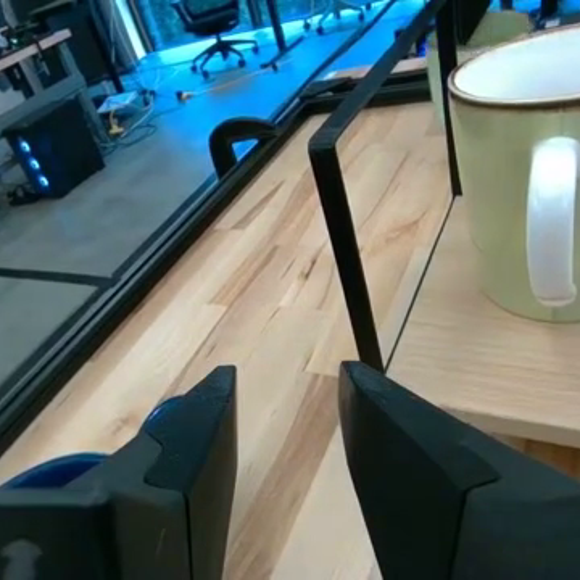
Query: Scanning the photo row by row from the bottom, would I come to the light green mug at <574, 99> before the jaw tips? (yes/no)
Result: No.
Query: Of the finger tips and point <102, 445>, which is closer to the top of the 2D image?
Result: The finger tips.
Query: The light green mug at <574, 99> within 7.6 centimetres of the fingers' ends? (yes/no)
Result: No.
